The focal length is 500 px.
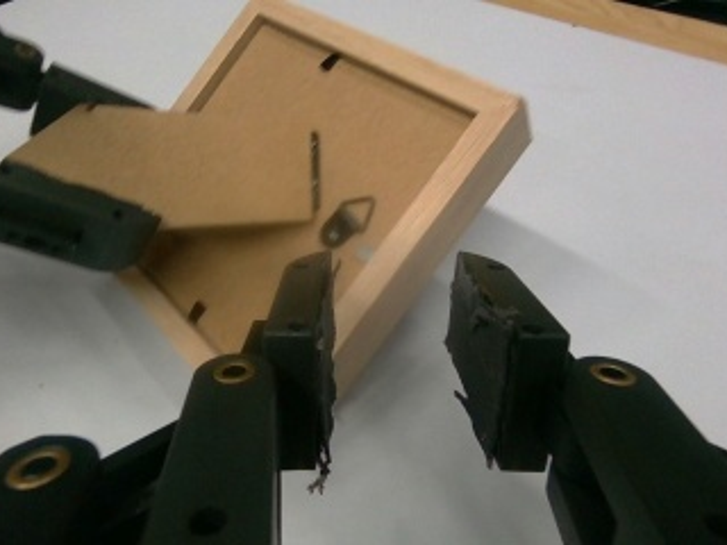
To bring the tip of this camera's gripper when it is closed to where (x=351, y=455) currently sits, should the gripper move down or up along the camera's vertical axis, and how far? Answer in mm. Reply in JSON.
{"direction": "down", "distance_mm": 52}

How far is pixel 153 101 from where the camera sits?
295 mm

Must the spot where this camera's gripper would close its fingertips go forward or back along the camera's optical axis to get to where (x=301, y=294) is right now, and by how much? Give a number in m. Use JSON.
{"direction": "back", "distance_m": 0.028}

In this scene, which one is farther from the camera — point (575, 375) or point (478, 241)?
point (478, 241)

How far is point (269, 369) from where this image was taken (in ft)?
0.230

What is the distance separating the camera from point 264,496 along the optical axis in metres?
0.049

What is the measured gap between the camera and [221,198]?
0.147 meters

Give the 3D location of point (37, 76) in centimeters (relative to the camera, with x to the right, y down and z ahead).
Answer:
(-9.9, -6.0, 14.5)

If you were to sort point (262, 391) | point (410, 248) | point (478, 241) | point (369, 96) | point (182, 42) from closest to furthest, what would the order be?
1. point (262, 391)
2. point (410, 248)
3. point (369, 96)
4. point (478, 241)
5. point (182, 42)

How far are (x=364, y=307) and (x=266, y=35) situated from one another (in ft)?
0.388

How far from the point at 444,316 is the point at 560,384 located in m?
0.116

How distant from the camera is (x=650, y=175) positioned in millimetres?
233

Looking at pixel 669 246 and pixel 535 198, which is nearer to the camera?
pixel 669 246

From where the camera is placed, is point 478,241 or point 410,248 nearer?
point 410,248

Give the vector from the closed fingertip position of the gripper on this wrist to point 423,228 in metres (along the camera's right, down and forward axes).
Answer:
(0.012, -0.019, 0.024)

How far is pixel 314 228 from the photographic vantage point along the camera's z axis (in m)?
0.155

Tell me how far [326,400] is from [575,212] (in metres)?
0.179

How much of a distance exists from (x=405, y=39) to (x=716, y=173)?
197mm

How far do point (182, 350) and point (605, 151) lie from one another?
0.215 meters

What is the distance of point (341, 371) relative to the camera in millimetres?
142

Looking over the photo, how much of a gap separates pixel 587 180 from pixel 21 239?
0.735ft

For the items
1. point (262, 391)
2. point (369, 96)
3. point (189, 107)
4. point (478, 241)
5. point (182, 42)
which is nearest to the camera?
point (262, 391)

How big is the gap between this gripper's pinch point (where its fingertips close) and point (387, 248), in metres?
0.029

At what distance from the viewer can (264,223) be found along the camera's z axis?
151 millimetres

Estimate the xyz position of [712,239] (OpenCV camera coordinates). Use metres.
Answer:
(0.143, -0.014, 0.207)

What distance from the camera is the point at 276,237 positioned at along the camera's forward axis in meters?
0.159

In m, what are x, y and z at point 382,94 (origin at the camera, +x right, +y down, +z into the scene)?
(0.006, -0.057, 0.158)
